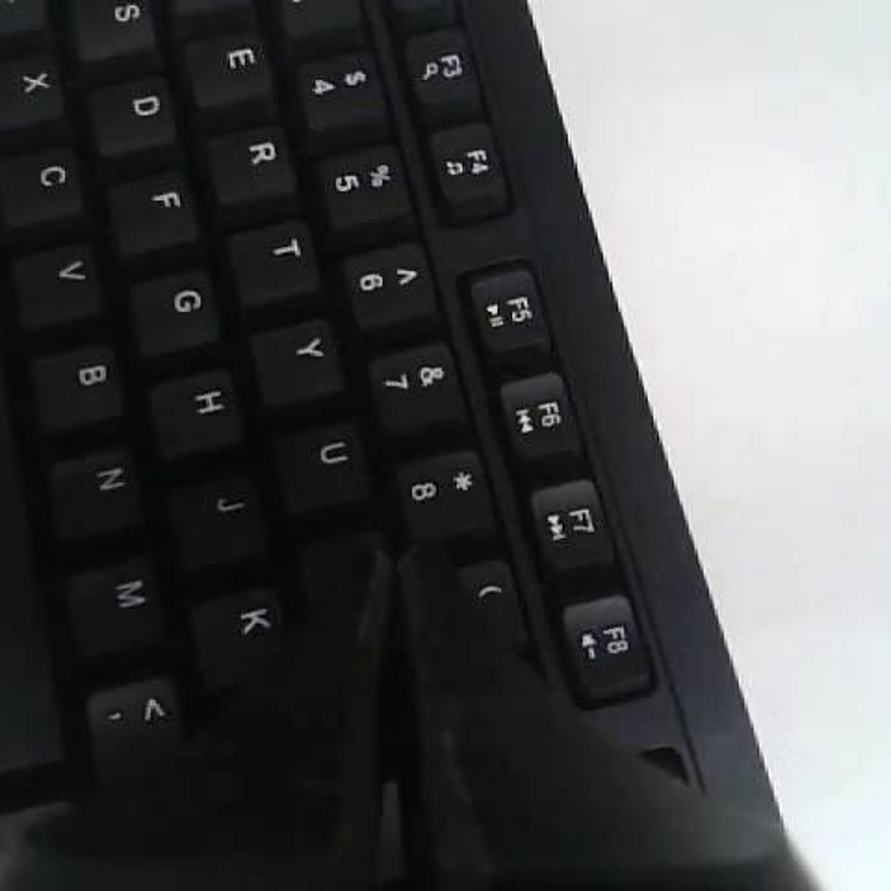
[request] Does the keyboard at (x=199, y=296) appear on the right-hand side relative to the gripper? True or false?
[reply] false
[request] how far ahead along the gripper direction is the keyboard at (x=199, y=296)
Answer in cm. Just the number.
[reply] 5.7
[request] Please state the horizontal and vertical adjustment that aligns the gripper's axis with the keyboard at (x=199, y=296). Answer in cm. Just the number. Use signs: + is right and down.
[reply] (-3.3, -3.6)
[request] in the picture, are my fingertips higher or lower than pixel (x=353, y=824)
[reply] higher
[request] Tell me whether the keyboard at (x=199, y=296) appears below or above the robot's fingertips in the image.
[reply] above
